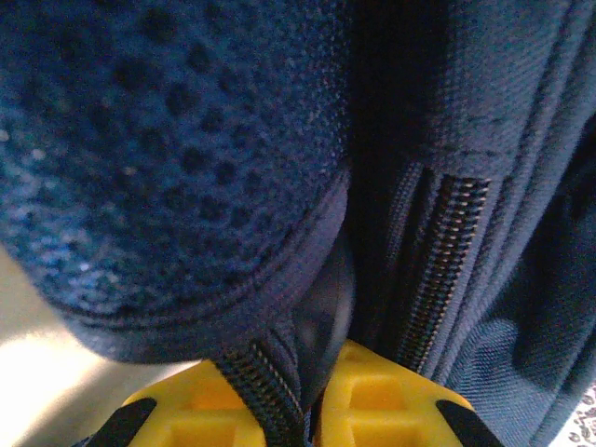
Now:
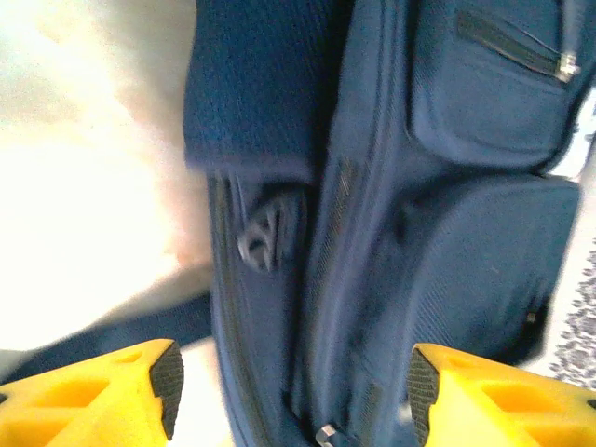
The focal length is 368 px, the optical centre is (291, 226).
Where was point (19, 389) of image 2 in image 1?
on the gripper
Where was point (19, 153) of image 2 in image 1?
out of view
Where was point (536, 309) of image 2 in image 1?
out of view
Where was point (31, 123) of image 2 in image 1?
out of view
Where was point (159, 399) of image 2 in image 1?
on the gripper
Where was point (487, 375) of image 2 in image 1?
on the gripper
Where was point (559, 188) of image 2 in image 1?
out of view
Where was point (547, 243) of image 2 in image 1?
out of view
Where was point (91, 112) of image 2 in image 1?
out of view
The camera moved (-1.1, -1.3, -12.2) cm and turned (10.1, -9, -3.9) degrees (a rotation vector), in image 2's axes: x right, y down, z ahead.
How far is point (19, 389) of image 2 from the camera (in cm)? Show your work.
In image 1: it moves with the camera, so can't triangulate
Depth ≈ 6.6 cm
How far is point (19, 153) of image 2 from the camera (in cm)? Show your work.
In image 1: out of view, so can't triangulate
Depth ≈ 13.7 cm
